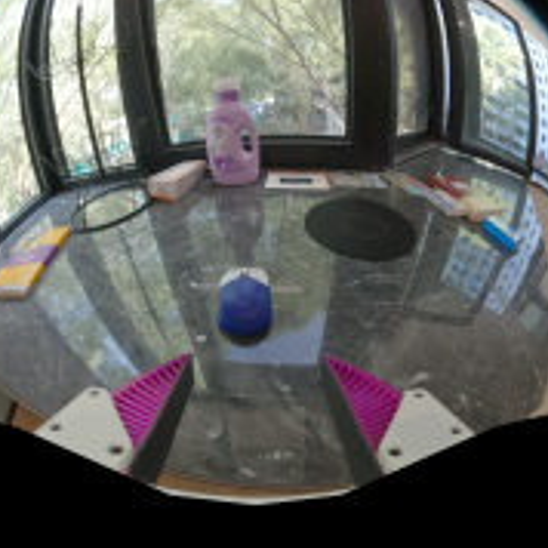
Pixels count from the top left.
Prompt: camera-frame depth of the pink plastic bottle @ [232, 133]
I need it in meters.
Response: About 0.554 meters from the camera.

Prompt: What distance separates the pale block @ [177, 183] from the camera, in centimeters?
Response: 58.0 centimeters or so.

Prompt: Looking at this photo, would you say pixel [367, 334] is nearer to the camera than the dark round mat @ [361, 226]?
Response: yes

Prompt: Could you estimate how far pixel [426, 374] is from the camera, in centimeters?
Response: I'd estimate 24.6 centimeters.

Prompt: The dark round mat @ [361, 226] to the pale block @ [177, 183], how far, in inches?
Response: Roughly 16.7 inches in a straight line.

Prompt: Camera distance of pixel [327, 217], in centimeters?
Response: Pixel [327, 217] sits about 50.6 centimeters away.

